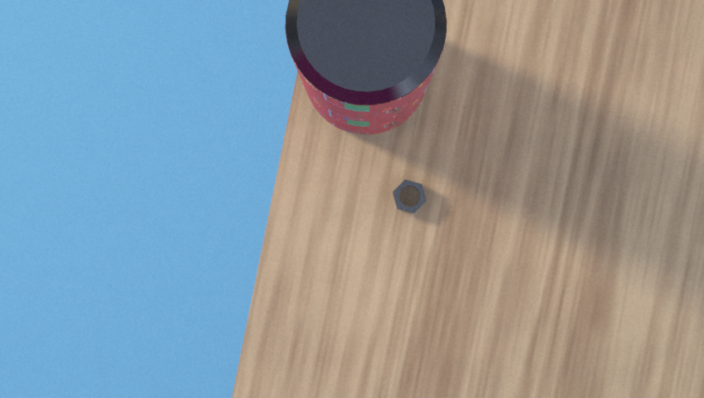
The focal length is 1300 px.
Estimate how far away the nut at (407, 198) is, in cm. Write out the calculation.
Real size ≈ 1.5 cm
Opposite edges: (397, 208), (422, 184)
Size in pixels = sqrt((422 - 397)^2 + (208 - 184)^2) = 35 px
Depth = focal length * real size / size in pixels = 1300 * 1.5 / 35 = 55.7 cm
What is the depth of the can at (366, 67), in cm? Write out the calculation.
Real size ≈ 4.5 cm
Opposite edges: (296, 67), (435, 67)
Size in pixels = 435 - 296 = 139 px
Depth = focal length * real size / size in pixels = 1300 * 4.5 / 139 = 42.1 cm
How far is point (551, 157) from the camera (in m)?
0.55
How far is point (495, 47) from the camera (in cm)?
55.5
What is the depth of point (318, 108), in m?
0.52
